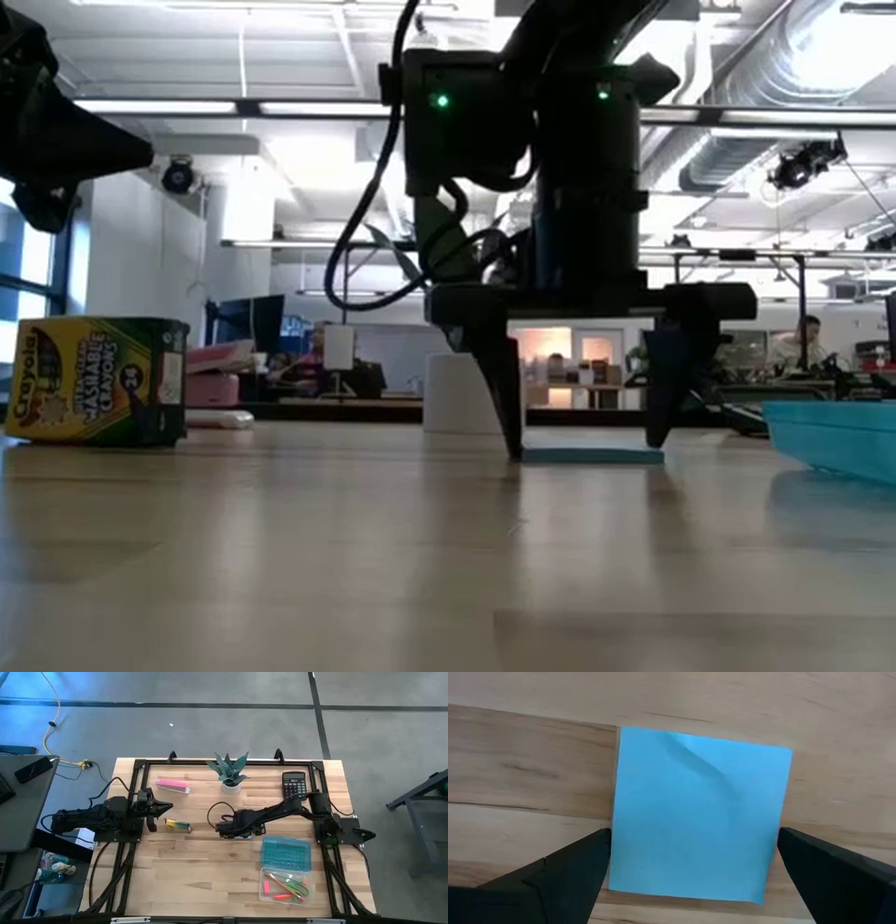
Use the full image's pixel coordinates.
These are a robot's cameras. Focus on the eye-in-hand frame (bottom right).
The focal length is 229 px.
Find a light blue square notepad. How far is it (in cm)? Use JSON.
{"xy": [701, 815], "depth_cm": 10.3}
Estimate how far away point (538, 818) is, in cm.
10.2
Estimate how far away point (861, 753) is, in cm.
10.6
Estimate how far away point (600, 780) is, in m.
0.101
